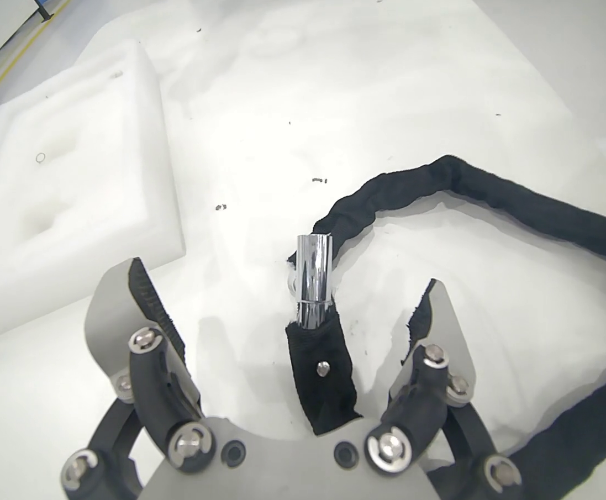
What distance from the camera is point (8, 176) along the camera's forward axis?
23.6 centimetres

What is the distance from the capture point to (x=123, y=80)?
278 mm

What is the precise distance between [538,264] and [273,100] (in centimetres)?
25.8

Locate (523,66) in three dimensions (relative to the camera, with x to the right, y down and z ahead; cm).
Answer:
(20.3, -17.0, 24.2)

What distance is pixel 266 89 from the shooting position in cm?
28.2

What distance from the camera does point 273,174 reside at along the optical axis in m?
0.219

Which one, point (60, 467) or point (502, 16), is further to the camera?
point (502, 16)

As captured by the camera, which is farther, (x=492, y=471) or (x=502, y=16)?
(x=502, y=16)

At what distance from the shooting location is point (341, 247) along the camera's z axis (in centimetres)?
17.6

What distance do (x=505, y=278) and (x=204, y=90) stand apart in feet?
1.101

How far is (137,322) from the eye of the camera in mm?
84

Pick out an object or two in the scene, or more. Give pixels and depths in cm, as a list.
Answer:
- cylinder (314, 272): 12.7 cm

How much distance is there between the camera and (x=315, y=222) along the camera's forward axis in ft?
0.619

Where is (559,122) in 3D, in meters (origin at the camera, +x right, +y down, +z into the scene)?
(0.199, -0.100, 0.202)

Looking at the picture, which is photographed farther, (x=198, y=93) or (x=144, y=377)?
(x=198, y=93)

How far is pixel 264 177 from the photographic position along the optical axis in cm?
21.8

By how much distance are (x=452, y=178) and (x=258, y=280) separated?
0.141m

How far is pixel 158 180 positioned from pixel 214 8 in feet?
1.307
